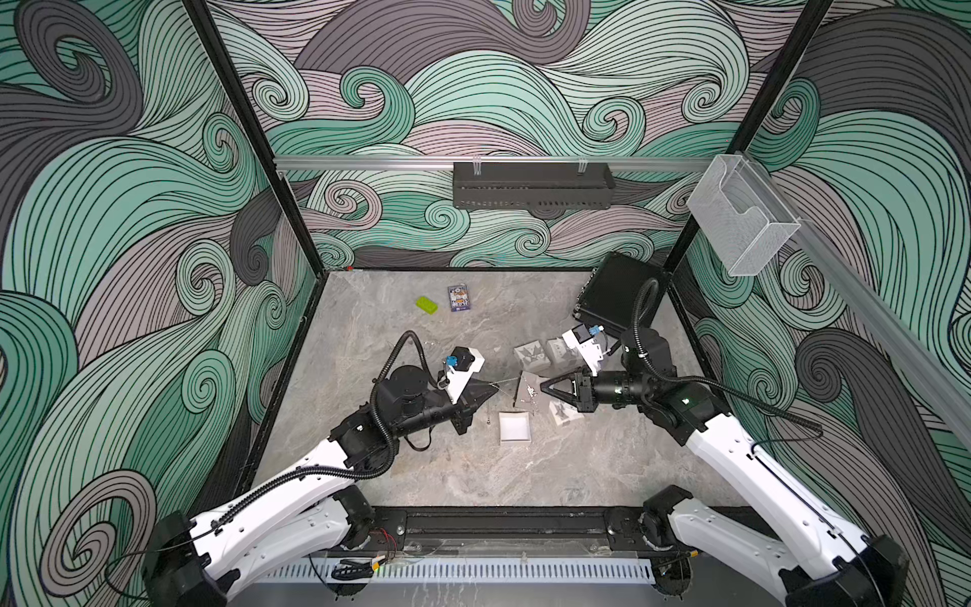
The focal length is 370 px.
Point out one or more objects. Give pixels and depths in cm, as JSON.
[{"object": "green rectangular block", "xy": [424, 302], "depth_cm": 112.2}]
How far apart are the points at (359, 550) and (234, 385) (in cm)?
46.3
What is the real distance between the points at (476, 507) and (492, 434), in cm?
15.7
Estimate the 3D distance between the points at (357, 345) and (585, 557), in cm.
74.5
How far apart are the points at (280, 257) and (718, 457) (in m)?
1.096
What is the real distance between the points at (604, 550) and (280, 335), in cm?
96.1
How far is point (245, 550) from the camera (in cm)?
43.5
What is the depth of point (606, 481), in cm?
81.6
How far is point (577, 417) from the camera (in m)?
0.891
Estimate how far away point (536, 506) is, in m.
0.781
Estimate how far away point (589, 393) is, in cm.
61.0
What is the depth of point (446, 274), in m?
1.228
